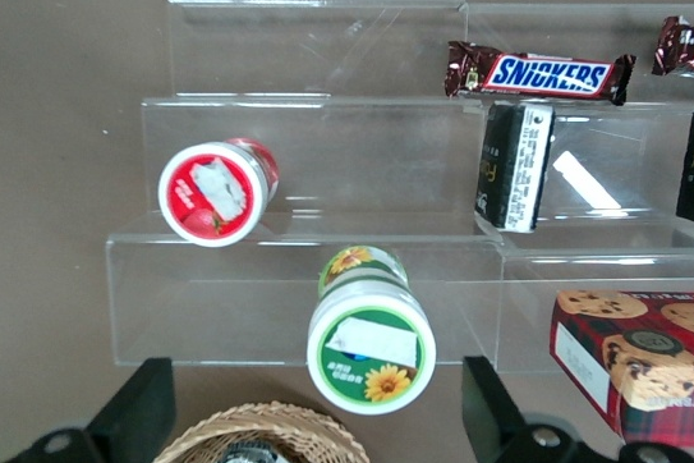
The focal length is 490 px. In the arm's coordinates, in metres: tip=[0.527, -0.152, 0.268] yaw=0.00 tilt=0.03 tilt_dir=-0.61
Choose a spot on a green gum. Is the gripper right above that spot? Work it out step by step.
Green gum: at (371, 343)
Spot straight below the gripper: (325, 300)
Gap right in the picture ≈ 0.019 m
Gap up in the picture ≈ -0.017 m
Picture right, in the arm's axes = (cos(yaw), sin(yaw)) = (cos(0.00), sin(0.00)) = (1.000, 0.000)
Picture up, in the arm's axes = (-sin(yaw), cos(yaw)) = (0.000, 1.000)
Move = gap right × picture right + gap up × picture up = 0.019 × (1.000, 0.000) + (-0.017) × (0.000, 1.000) = (0.019, -0.017) m
Goal = tip + move = (0.527, -0.152) + (0.019, -0.017) = (0.546, -0.169) m
Distance to move = √(0.019² + (-0.017)²) = 0.025 m
Lined up (within 0.02 m)? 0.025 ≥ 0.02, so no
